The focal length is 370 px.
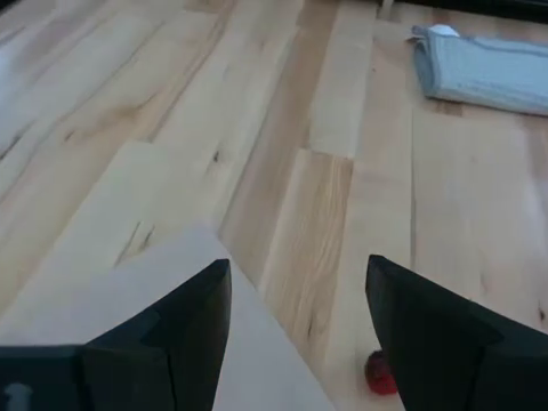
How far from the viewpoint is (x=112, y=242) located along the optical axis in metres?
0.230

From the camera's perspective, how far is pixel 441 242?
24.6 cm

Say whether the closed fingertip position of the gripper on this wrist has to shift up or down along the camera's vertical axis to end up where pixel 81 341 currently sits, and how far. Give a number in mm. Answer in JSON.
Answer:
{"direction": "down", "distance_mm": 52}

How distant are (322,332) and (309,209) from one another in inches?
3.37

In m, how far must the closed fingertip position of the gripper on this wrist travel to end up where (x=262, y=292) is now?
0.111

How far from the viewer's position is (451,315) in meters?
0.069

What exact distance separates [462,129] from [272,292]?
224 mm

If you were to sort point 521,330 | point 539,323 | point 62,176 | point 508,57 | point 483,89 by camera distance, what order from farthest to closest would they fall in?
1. point 508,57
2. point 483,89
3. point 62,176
4. point 539,323
5. point 521,330

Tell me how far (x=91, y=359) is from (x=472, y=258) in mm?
251

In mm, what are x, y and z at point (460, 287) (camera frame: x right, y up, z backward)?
(113, -50, -226)

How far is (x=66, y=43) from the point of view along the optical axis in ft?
1.208

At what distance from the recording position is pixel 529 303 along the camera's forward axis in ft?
0.731

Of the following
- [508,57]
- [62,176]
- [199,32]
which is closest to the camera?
[62,176]

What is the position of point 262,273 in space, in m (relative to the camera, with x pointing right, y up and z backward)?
(-0.008, -0.041, -0.223)

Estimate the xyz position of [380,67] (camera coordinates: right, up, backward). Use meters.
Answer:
(0.106, 0.137, -0.371)

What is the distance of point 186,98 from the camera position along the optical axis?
0.325 m

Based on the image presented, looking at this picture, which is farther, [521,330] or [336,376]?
[336,376]

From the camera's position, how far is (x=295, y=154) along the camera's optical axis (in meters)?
0.288

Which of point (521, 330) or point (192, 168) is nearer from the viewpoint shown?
point (521, 330)

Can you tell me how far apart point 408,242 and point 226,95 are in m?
0.199

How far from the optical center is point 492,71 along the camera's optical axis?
34.2cm

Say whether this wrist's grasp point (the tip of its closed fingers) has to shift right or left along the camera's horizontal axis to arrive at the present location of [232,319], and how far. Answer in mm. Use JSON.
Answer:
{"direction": "left", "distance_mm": 30}

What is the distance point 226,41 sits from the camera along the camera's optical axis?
1.272 ft

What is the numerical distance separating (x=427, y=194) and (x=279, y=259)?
123mm

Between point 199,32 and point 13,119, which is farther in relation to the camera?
point 199,32

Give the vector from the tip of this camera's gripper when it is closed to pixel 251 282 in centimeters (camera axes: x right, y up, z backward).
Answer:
(-2.0, -2.6, -10.9)

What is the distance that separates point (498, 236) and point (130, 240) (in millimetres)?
243
